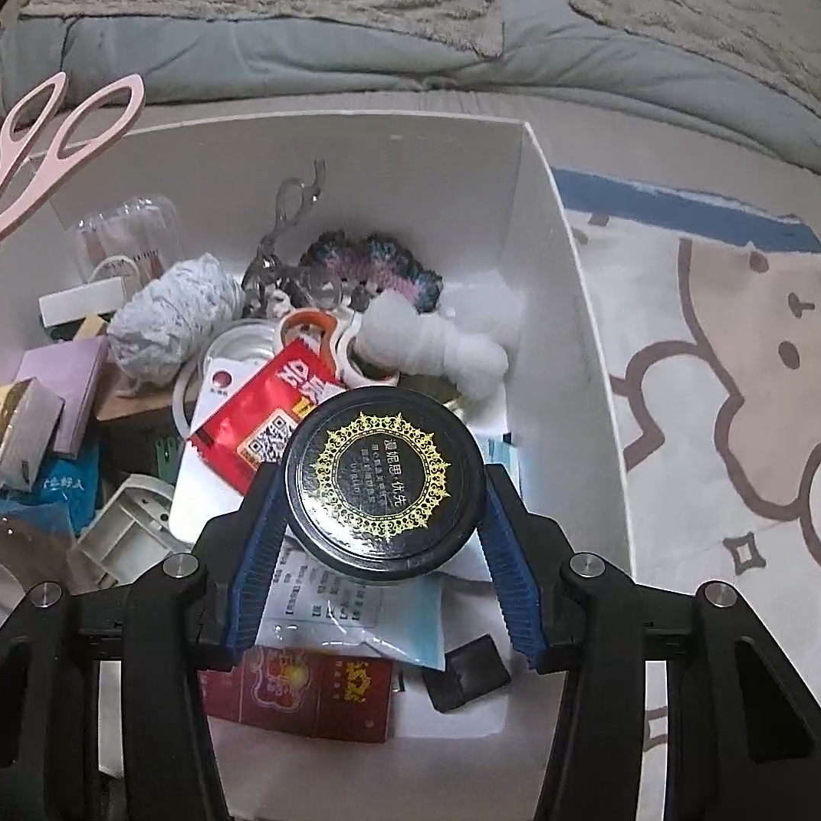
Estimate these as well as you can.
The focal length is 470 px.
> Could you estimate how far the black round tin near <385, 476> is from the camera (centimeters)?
10.5 cm.
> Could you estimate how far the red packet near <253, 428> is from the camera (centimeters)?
18.0 cm.
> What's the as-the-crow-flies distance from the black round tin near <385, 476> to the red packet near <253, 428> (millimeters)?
91 mm.
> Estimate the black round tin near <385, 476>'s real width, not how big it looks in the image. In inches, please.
1.8 in.
